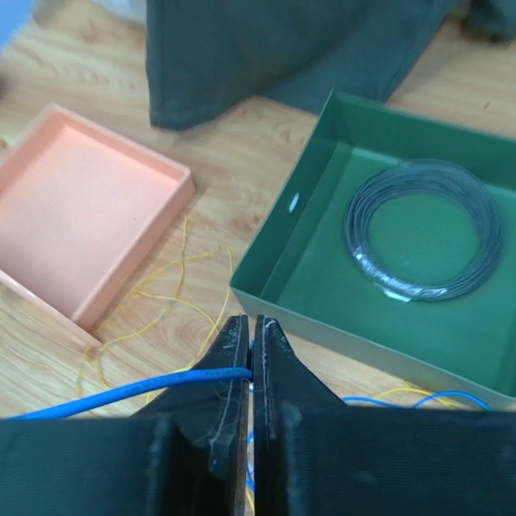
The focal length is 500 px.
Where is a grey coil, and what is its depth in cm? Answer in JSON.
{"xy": [421, 231], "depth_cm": 39.6}
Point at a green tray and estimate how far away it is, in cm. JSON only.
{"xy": [306, 288], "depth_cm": 39.4}
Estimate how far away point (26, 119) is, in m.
0.543
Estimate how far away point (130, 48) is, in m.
0.560
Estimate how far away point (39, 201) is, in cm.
48.2
